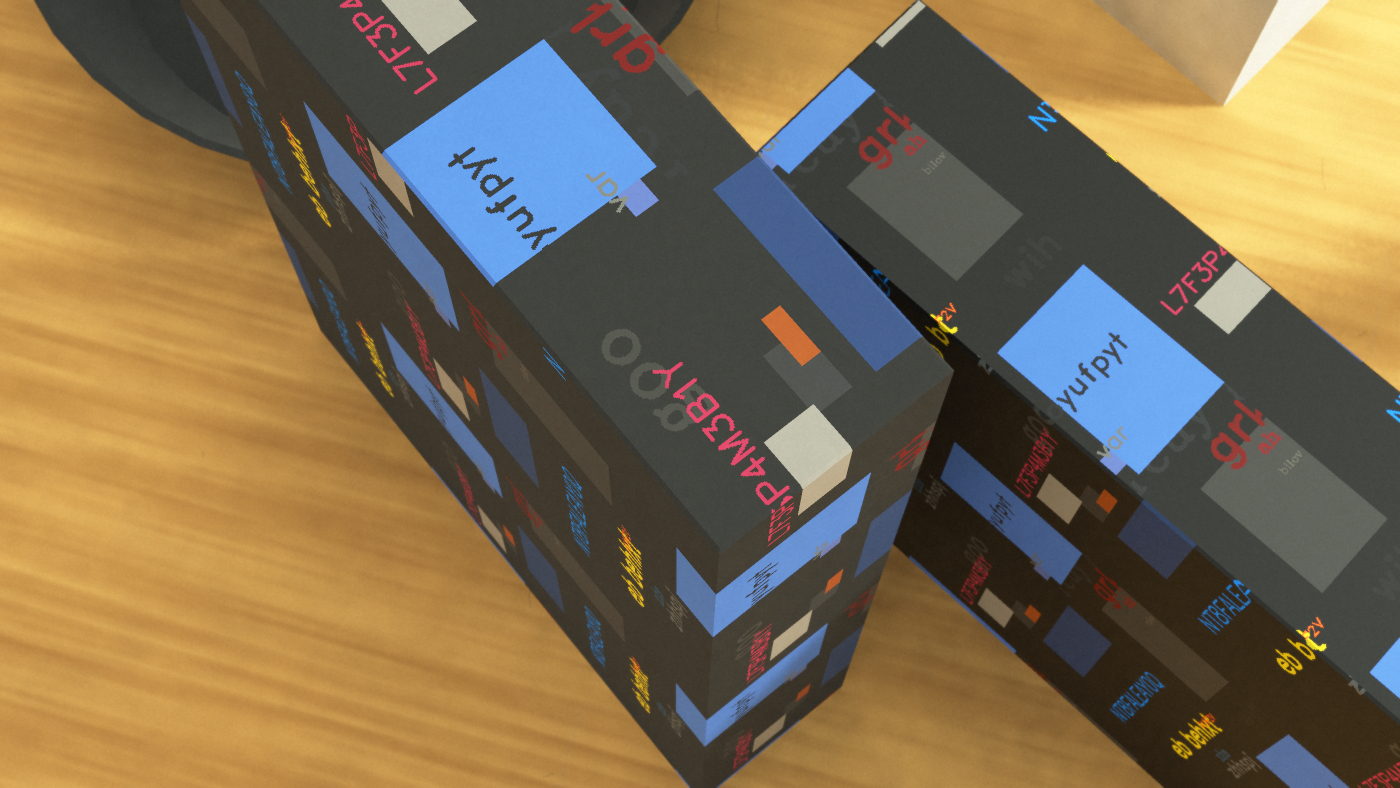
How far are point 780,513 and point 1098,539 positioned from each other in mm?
167

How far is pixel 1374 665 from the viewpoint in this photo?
1.553ft

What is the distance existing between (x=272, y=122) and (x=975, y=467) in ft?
0.65

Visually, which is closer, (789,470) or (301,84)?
(789,470)

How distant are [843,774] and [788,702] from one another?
0.06 metres

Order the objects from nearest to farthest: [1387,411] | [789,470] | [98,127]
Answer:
[789,470] → [1387,411] → [98,127]

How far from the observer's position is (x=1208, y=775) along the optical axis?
594 mm

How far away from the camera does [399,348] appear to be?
54.9 cm

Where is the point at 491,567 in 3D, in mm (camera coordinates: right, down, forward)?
(-64, 54, 654)

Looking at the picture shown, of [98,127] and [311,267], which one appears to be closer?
[311,267]

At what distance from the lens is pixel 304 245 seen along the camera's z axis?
0.58m

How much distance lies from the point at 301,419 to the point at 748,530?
1.068 feet

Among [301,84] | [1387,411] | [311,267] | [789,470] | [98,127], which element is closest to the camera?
[789,470]

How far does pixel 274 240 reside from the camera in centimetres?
69.1

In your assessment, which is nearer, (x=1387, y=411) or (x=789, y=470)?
(x=789, y=470)

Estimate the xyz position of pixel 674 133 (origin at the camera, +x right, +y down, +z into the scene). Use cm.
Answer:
(-0.5, -4.9, 40.0)

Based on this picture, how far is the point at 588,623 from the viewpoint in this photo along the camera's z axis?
58.4 centimetres

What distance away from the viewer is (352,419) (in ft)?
2.20

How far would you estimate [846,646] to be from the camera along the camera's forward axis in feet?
1.90

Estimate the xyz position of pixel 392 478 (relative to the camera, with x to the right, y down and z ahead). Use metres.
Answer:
(-0.096, 0.026, 0.664)

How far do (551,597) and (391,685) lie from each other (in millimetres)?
63

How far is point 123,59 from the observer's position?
0.68 metres

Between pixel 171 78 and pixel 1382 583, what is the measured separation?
16.66 inches
